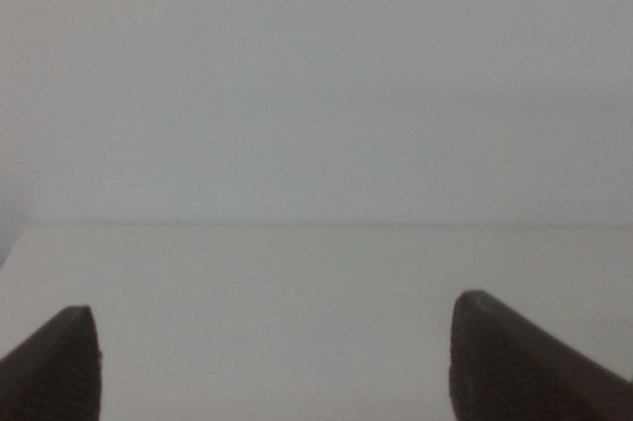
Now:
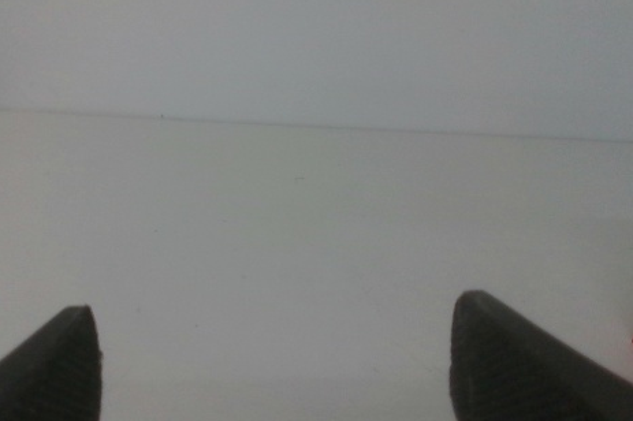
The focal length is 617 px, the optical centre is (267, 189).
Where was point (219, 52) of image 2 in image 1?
[232, 165]
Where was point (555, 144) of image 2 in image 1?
[552, 231]
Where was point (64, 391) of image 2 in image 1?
on the gripper
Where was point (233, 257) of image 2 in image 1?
[251, 379]
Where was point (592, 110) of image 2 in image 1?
[585, 198]
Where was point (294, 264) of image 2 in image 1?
[307, 384]
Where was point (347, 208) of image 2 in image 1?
[355, 317]
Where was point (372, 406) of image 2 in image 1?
out of view
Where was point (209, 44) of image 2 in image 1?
[223, 158]
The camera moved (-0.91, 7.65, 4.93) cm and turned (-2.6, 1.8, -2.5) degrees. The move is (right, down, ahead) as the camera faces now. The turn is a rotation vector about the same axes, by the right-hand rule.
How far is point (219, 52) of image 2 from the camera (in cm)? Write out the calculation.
Same point in image 1: (232, 165)
Lens distortion: small
With the camera's turn undone = (232, 165) rotated by (2.6, -1.8, 2.5) degrees = (214, 135)
Disparity in y = 135 - 52 = 83 px
Pixels from centre = 135 - 189 = -54 px
Depth = (focal length × move down - pixels from centre × move ahead) / disparity = (617 × 7.65 - (-54) × 4.93) / 83 = (4720.05 - (-266.22)) / 83 = 4986.27 / 83 = 60.1 cm
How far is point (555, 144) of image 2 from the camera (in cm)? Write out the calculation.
Same point in image 1: (552, 231)
Lens distortion: small
With the camera's turn undone = (552, 231) rotated by (2.6, -1.8, 2.5) degrees = (527, 214)
Disparity in y = 214 - 144 = 70 px
Pixels from centre = 214 - 189 = 25 px
Depth = (focal length × move down - pixels from centre × move ahead) / disparity = (617 × 7.65 - 25 × 4.93) / 70 = (4720.05 - 123.25) / 70 = 4596.8 / 70 = 65.7 cm
